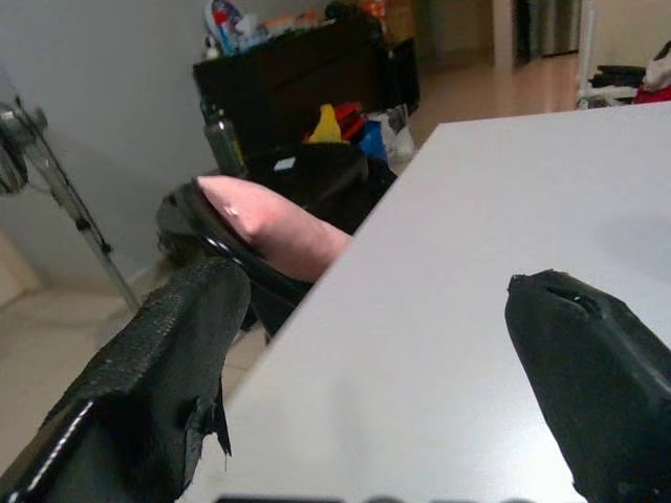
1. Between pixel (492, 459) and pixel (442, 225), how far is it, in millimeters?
246 mm.
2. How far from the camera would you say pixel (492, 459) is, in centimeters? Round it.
21 cm.
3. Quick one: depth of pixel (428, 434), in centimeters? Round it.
23 cm.
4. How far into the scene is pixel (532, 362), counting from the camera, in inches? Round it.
4 in.
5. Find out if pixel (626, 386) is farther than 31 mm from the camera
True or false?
True.
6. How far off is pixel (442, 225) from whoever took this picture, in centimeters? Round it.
42 cm.
